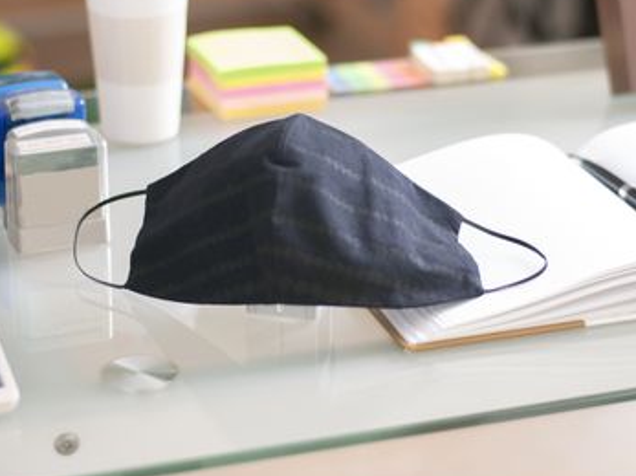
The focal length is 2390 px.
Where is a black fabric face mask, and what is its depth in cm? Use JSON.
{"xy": [297, 229], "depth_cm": 124.2}
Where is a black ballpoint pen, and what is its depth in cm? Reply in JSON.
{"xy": [635, 198], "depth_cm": 138.3}
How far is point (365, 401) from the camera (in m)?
1.204
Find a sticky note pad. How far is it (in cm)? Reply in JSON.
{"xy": [257, 55], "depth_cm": 157.6}
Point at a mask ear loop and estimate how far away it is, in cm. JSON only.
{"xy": [79, 227], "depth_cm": 134.7}
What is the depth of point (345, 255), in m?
1.242
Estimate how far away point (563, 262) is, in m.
1.287
